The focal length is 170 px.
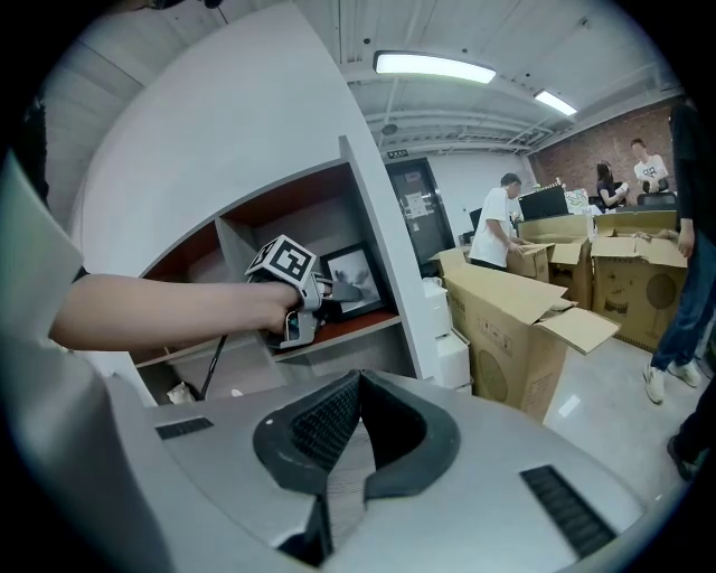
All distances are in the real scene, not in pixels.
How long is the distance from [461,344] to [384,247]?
2.613 feet

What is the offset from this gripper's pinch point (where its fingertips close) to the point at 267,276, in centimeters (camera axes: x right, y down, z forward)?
(-12.8, -6.8, 12.1)

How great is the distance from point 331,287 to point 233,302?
15.5 centimetres

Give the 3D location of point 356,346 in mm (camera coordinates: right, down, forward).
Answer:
(-12, 156, 430)

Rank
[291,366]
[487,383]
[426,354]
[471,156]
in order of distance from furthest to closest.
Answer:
[471,156] > [487,383] > [426,354] > [291,366]

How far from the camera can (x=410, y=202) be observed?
3.085m

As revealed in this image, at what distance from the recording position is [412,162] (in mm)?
2930

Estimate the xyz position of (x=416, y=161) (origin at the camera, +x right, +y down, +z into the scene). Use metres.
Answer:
(1.151, -2.589, 2.921)

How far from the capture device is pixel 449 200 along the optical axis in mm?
2982

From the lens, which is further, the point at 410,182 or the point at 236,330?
the point at 410,182

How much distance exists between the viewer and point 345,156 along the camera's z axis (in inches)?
9.62

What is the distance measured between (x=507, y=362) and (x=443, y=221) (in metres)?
3.309

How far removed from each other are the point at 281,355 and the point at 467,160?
4.588 meters

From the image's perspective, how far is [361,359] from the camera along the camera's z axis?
0.436 meters

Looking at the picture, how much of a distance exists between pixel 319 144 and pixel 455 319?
108.3 centimetres

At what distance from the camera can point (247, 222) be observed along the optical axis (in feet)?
1.011

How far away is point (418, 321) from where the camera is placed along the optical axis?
16.12 inches

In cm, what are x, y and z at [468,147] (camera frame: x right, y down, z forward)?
(219.7, -286.9, 251.4)

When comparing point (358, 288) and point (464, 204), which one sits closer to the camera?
point (358, 288)

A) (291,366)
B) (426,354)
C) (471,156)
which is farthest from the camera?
(471,156)

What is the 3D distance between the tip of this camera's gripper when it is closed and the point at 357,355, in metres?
0.352

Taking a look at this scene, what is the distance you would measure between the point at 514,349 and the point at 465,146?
13.281ft

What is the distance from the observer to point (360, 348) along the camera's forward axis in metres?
0.431

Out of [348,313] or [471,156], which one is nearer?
[348,313]

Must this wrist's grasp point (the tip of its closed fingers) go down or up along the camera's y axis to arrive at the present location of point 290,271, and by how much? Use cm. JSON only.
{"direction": "up", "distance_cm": 7.5}

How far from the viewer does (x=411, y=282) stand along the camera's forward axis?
1.300 feet

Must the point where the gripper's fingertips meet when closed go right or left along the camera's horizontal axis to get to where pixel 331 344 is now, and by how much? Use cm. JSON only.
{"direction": "left", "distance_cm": 4.3}
